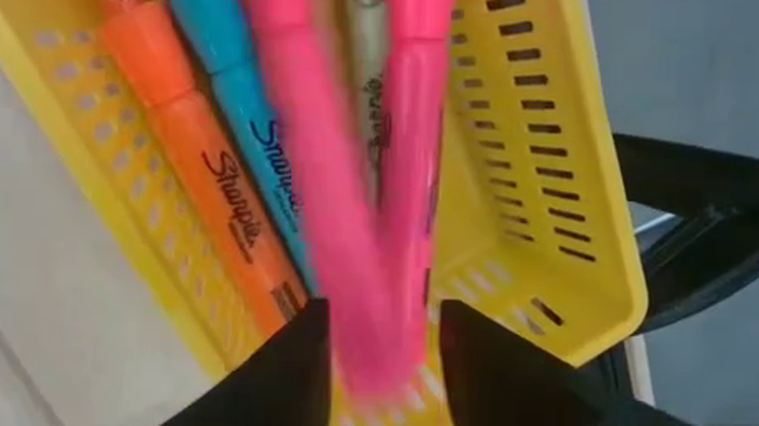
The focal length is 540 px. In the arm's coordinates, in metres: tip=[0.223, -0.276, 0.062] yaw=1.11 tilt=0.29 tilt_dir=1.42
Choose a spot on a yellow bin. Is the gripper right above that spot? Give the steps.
Yellow bin: at (530, 120)
Where the gripper would land: (338, 261)
Error right in the picture ≈ 0.056 m
Error up in the picture ≈ 0.034 m
Picture right, in the arm's axes = (cos(yaw), sin(yaw)) = (cos(1.11), sin(1.11)) = (0.445, 0.896)
Picture up, in the arm's axes = (-sin(yaw), cos(yaw)) = (-0.896, 0.445)
Move = error right · picture right + error up · picture up = 0.056 · (0.445, 0.896) + 0.034 · (-0.896, 0.445) = (-0.006, 0.065) m
New position = tip + move = (0.223, -0.276) + (-0.006, 0.065) = (0.217, -0.211) m
Distance to move = √((-0.006)² + 0.065²) = 0.065 m
Lined up (within 0.02 m)? 0.065 ≥ 0.02, so no
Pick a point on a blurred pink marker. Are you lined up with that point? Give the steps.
Blurred pink marker: at (340, 207)
Where the gripper would land: (338, 261)
Error right in the picture ≈ 0.000 m
Error up in the picture ≈ 0.015 m
Picture right, in the arm's axes = (cos(yaw), sin(yaw)) = (cos(1.11), sin(1.11)) = (0.445, 0.896)
Picture up, in the arm's axes = (-sin(yaw), cos(yaw)) = (-0.896, 0.445)
Move = error right · picture right + error up · picture up = 0.000 · (0.445, 0.896) + 0.015 · (-0.896, 0.445) = (-0.013, 0.007) m
New position = tip + move = (0.223, -0.276) + (-0.013, 0.007) = (0.210, -0.269) m
Distance to move = √((-0.013)² + 0.007²) = 0.015 m
Lined up (within 0.02 m)? 0.015 < 0.02, so yes
